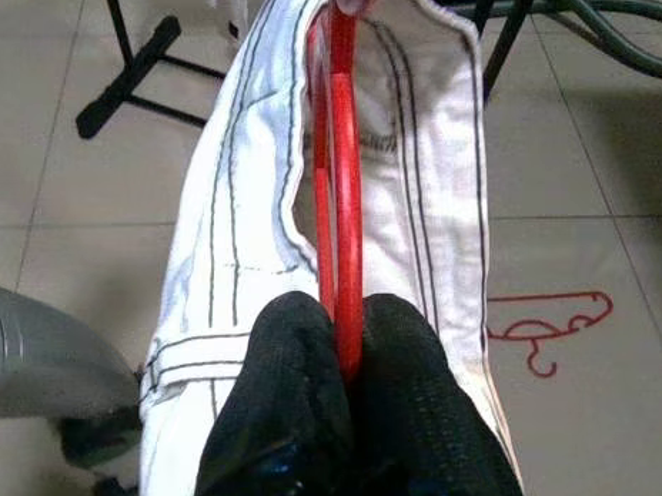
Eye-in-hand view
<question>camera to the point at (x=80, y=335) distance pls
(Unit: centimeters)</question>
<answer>around 46.0 centimeters</answer>
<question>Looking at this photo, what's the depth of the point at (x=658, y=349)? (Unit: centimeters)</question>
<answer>around 103.1 centimeters</answer>
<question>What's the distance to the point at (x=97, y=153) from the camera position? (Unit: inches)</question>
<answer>around 44.4 inches</answer>
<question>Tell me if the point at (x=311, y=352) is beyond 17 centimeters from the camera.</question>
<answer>no</answer>
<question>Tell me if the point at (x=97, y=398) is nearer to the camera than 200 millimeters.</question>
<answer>no</answer>
